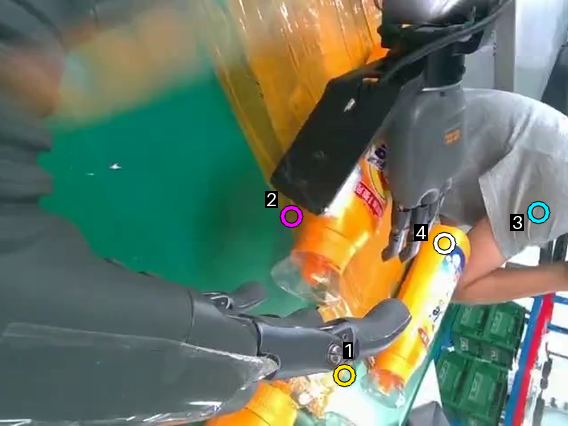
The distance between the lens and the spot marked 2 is 374 mm.
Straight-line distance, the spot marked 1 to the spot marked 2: 262 mm.
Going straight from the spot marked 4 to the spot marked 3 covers 205 mm.
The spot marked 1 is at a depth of 505 mm.
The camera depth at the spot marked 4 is 560 mm.
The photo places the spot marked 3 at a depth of 618 mm.
